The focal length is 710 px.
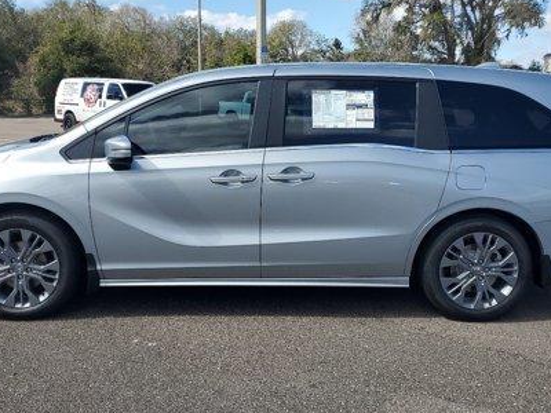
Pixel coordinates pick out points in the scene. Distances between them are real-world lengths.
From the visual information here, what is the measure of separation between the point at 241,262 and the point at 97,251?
97cm

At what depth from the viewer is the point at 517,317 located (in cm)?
500

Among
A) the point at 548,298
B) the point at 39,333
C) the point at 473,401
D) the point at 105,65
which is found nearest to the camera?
the point at 473,401

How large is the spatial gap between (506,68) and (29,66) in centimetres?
4504

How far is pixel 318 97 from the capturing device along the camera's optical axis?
4820 millimetres

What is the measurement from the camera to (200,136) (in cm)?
478

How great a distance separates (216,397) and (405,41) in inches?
1997

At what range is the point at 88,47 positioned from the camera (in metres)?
44.4

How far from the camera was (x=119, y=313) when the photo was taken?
4.96m

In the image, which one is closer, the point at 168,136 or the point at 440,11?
the point at 168,136

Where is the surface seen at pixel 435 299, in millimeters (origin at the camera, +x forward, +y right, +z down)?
(4848, 1091, 632)

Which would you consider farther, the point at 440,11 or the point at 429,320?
the point at 440,11

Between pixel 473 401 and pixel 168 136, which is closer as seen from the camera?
pixel 473 401

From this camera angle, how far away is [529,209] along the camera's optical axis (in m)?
4.77

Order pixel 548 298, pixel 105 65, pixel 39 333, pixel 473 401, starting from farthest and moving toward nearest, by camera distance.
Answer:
pixel 105 65, pixel 548 298, pixel 39 333, pixel 473 401

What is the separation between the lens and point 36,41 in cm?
5199

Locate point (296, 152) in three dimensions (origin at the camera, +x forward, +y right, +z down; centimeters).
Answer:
(473, 14, -36)

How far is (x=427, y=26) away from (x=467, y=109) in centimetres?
4852

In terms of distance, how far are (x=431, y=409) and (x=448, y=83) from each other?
92.3 inches

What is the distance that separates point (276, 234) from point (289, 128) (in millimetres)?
719

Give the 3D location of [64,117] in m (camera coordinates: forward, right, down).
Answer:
(29.08, -8.67, -3.65)

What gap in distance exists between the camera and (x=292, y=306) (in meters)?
5.14

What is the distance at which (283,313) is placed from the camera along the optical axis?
4.99 metres
